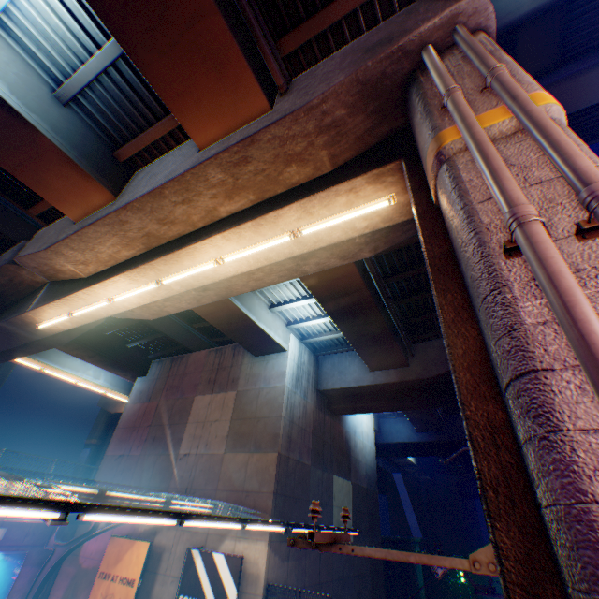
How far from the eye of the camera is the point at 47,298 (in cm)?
1154

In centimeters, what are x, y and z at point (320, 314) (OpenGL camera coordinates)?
(110, -81, -1569)

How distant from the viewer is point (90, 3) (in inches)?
214

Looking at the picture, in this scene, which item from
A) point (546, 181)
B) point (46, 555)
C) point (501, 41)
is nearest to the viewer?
point (546, 181)

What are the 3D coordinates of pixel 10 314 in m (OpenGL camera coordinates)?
(-12.18, -0.65, -12.63)

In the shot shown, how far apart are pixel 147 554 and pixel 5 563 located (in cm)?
691

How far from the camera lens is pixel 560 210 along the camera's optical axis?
2.81m

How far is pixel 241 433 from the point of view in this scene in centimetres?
1441

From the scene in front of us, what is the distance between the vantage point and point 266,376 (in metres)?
15.6

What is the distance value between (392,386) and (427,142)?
566 inches

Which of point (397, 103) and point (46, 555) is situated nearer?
point (397, 103)

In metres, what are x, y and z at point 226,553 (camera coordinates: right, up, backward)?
(-2.63, -9.20, -10.84)

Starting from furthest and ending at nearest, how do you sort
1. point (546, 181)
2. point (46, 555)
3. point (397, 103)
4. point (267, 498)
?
1. point (46, 555)
2. point (267, 498)
3. point (397, 103)
4. point (546, 181)

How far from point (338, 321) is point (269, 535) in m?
8.67

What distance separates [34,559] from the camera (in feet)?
46.4

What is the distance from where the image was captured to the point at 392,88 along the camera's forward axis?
19.0 feet

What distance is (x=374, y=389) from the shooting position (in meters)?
17.1

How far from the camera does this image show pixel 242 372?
1655 centimetres

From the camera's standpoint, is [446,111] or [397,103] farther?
[397,103]

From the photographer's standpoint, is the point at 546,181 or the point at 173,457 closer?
the point at 546,181

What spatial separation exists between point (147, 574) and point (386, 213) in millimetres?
17024

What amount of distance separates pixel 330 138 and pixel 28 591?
889 inches

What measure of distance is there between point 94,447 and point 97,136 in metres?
27.2
